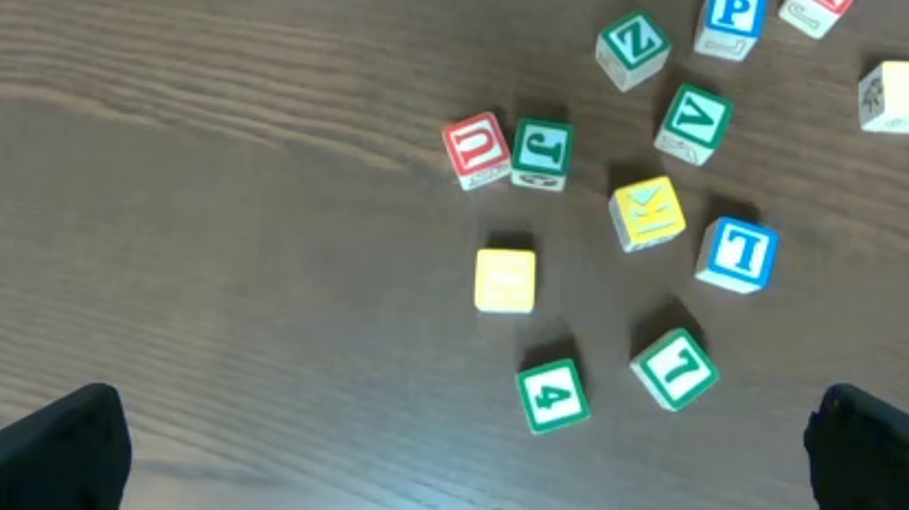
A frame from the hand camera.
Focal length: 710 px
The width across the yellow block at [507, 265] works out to 3.1 cm.
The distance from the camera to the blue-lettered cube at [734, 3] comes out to 40.0 cm.
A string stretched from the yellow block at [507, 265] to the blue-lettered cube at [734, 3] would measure 19.6 cm.
